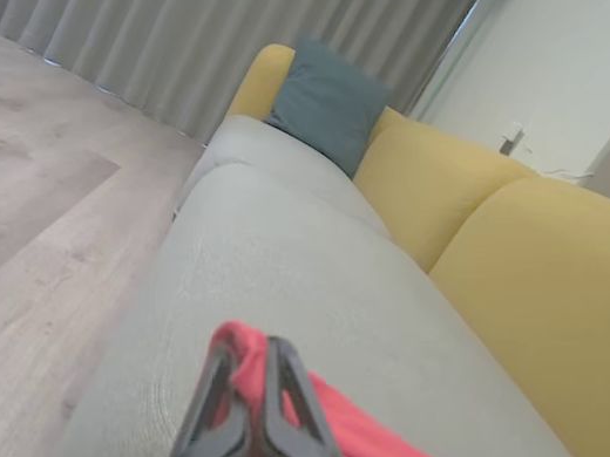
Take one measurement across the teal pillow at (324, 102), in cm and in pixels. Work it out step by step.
Real span ≈ 42.4 cm
Edges: (287, 78), (369, 132)
Apparent span = √((369 - 287)² + (132 - 78)²) = 98 px
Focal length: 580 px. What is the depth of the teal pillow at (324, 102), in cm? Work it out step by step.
Distance from the camera = focal length × real span / apparent span = 580 × 42.4 / 98 = 250.9 cm
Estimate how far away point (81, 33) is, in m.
3.187
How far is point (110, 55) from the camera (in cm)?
322.0
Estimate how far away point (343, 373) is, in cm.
51.7
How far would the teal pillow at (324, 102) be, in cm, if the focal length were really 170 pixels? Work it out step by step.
Distance from the camera = focal length × real span / apparent span = 170 × 42.4 / 98 = 73.6 cm
